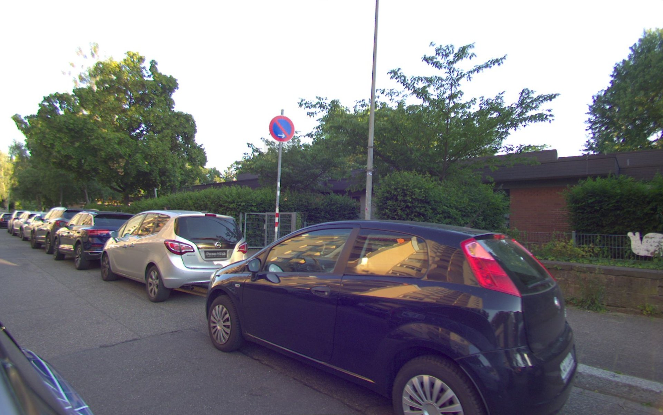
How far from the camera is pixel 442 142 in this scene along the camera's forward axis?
1066 centimetres

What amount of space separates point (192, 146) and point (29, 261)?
2061cm

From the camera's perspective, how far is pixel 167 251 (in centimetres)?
573

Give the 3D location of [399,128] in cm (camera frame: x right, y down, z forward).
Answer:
(209, -214, 980)

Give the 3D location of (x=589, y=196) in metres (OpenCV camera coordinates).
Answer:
(8.96, -0.32, 11.73)

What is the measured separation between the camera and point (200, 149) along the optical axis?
3027cm

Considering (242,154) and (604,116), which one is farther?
(604,116)

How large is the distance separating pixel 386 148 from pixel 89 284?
868 cm

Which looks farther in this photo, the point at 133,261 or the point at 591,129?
the point at 591,129

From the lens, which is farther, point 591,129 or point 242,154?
point 591,129

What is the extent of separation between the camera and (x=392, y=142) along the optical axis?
38.9 feet

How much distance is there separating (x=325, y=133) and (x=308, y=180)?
4.08 meters

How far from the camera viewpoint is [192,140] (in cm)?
2605

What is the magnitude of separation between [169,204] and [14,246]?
6548mm

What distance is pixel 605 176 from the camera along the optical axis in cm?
1379

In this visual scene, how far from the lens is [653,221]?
10.8 metres

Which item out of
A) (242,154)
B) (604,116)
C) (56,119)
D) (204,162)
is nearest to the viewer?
(242,154)

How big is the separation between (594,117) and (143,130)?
163 feet

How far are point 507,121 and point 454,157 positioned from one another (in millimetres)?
2138

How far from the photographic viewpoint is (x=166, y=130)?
24.7 metres

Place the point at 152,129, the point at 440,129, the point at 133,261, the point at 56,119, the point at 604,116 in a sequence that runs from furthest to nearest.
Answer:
the point at 604,116 > the point at 152,129 > the point at 56,119 > the point at 440,129 > the point at 133,261

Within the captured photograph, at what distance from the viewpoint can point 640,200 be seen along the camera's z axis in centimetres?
1084

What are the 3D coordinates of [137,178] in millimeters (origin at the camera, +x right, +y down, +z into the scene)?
(-13917, -2015, 25364)
